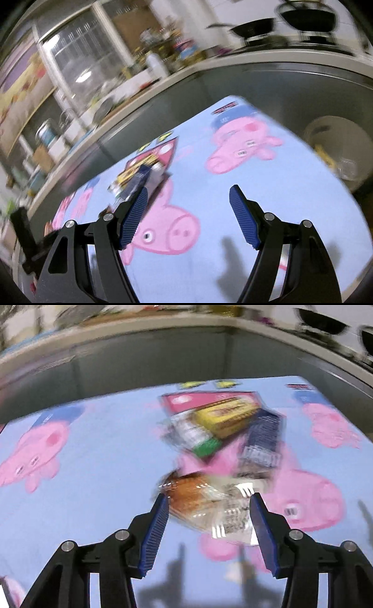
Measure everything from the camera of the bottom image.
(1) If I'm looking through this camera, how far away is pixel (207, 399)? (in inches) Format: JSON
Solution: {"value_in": 14.9}
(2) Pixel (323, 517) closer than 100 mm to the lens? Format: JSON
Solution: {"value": false}
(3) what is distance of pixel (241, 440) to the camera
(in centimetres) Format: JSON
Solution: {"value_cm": 29.6}
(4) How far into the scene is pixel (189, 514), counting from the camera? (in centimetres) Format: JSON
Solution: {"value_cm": 20.6}
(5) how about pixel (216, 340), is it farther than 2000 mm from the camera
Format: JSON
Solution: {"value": false}
